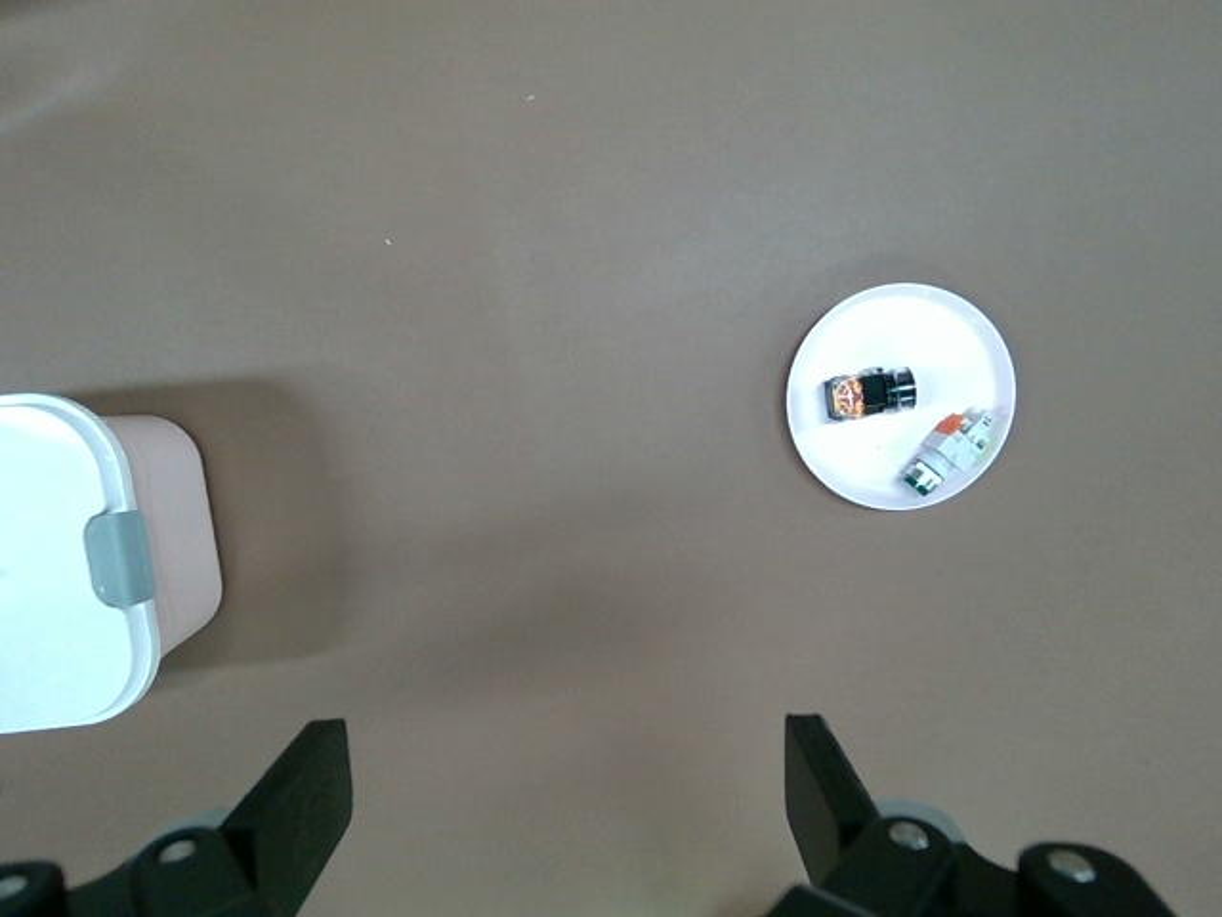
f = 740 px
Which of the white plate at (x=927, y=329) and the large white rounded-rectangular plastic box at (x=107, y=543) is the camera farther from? the white plate
